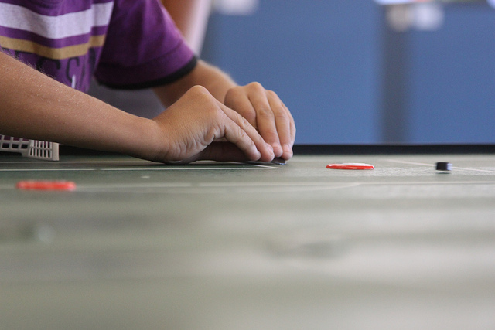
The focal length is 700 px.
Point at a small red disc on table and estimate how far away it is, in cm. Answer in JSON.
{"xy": [46, 185], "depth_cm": 58.4}
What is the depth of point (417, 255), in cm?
47.5
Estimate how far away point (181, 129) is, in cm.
79.5
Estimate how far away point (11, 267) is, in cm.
46.0
